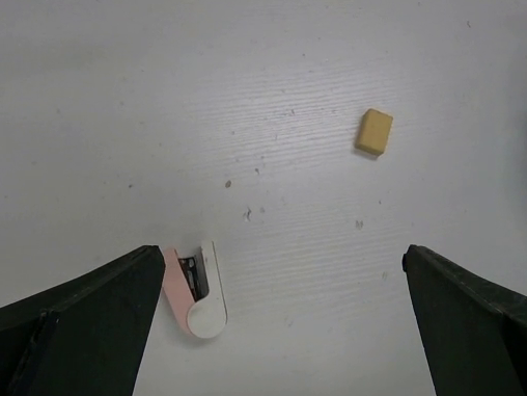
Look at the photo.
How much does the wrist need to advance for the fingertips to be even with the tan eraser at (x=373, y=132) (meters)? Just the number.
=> 0.174
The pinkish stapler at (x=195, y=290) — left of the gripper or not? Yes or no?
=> yes
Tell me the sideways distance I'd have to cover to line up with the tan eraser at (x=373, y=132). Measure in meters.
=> 0.067 to the right
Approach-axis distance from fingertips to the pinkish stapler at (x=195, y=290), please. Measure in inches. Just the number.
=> 1.9
